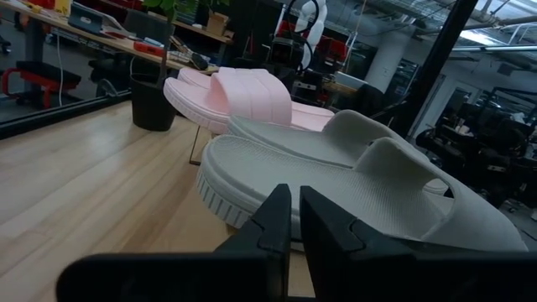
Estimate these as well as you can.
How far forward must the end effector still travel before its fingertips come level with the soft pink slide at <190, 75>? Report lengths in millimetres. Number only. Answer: 301
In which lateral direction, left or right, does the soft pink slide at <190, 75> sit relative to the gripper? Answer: left
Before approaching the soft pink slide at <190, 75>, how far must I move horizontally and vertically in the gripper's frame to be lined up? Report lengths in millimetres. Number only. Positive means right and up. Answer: [-124, 28]
